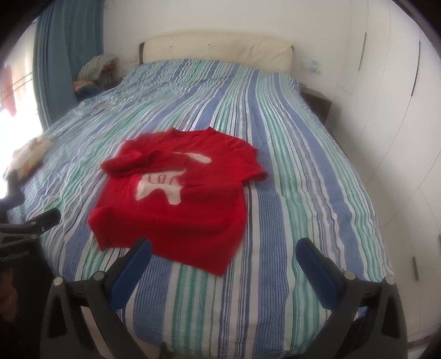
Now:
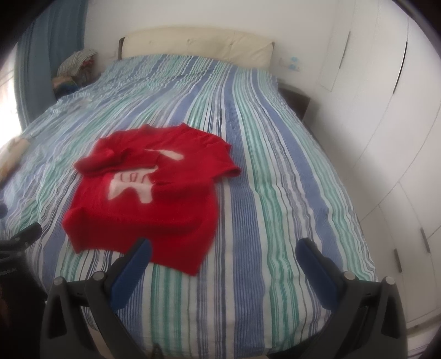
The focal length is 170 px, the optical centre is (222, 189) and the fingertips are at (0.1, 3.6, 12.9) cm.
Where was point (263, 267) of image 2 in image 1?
[287, 270]
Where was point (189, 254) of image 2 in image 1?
[216, 255]
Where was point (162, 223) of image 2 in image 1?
[190, 224]
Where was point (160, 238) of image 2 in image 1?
[189, 238]
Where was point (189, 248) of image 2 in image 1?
[217, 249]
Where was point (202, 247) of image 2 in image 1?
[229, 248]
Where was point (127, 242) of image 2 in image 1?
[154, 241]
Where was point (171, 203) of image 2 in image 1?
[200, 205]
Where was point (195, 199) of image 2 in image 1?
[223, 202]
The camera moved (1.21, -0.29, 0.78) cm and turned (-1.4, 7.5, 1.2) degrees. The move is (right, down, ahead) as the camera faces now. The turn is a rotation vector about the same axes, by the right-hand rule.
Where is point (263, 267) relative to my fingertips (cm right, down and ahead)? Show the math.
Match in image 1: (287, 270)
Lens distortion: too large to triangulate
Estimated depth ≈ 27.2 cm
Right of the camera ≈ 7.1 cm
Down from the camera ≈ 13.8 cm
Offset = (right, down, depth) − fingertips = (7.1, 13.8, 27.2) − (0.1, 3.6, 12.9) = (7.0, 10.2, 14.3) cm
Would the fingertips close on that exact spot? no
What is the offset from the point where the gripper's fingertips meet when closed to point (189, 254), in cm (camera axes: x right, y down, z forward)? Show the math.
Match in image 1: (216, 255)
Lens distortion: small
Corrected for the turn = (216, 255) rotated by (1.4, -7.5, -1.2) degrees = (195, 251)
Shift in x = 195 − 189 = 6 px, too small to triangulate
Estimated depth ≈ 26.5 cm
Right of the camera ≈ -5.6 cm
Down from the camera ≈ 10.8 cm
Offset = (right, down, depth) − fingertips = (-5.6, 10.8, 26.5) − (0.1, 3.6, 12.9) = (-5.7, 7.2, 13.6) cm
Would the fingertips close on that exact spot? no
